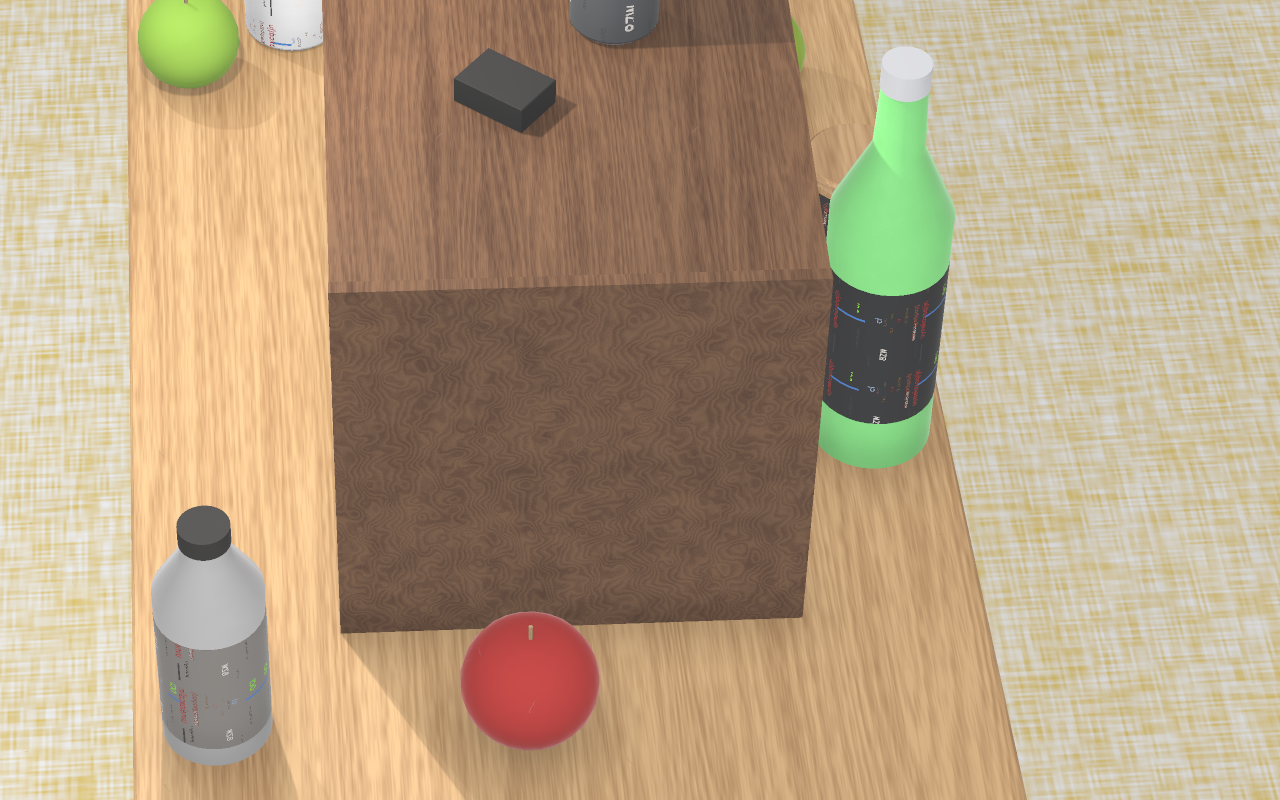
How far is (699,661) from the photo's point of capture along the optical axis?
2.308 metres

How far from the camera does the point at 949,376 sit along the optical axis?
3464 millimetres

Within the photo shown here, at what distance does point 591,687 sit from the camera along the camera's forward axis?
7.303 ft

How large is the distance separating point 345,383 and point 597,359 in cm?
14.2

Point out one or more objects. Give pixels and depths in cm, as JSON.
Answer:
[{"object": "block", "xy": [504, 90], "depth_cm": 221.3}]

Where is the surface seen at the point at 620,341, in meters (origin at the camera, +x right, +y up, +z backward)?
(-0.011, 0.033, -2.158)

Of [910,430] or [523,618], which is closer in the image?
[523,618]

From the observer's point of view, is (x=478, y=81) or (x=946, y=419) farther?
(x=946, y=419)

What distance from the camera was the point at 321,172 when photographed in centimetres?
260.7

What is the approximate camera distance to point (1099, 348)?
137.61 inches

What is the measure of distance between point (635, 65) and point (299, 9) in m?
0.473

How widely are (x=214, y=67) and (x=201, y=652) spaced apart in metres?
0.595

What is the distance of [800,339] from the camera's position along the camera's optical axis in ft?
7.110

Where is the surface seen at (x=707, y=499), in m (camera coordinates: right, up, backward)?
(0.040, -0.058, -2.255)

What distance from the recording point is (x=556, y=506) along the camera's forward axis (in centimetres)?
225.0

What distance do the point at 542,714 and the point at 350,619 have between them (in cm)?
16.1

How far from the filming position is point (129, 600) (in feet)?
10.643
